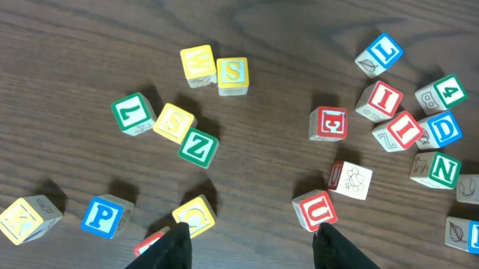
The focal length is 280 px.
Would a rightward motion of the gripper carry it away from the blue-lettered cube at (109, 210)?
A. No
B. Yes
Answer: B
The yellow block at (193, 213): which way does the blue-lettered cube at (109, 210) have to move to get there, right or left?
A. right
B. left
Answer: A
